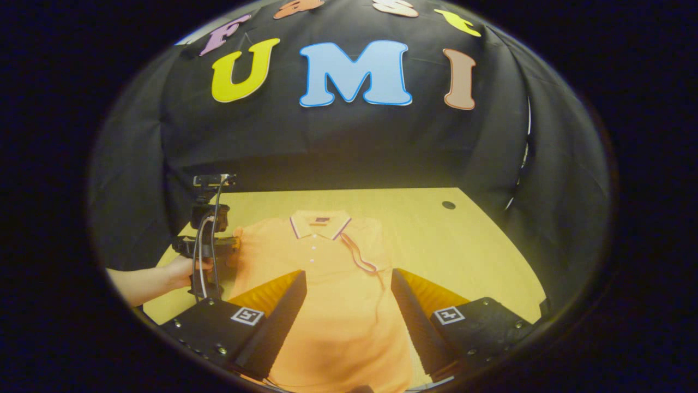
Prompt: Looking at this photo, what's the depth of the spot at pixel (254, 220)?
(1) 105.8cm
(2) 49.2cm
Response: 2

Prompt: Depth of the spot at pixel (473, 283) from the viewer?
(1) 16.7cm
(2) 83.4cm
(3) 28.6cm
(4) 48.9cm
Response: 3

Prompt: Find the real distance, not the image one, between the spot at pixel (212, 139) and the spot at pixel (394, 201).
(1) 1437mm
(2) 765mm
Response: 2

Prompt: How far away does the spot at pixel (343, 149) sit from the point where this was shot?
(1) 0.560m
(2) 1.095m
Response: 1

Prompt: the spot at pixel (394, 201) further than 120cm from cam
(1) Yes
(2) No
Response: 2

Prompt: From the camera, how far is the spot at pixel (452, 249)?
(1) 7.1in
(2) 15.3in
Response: 2

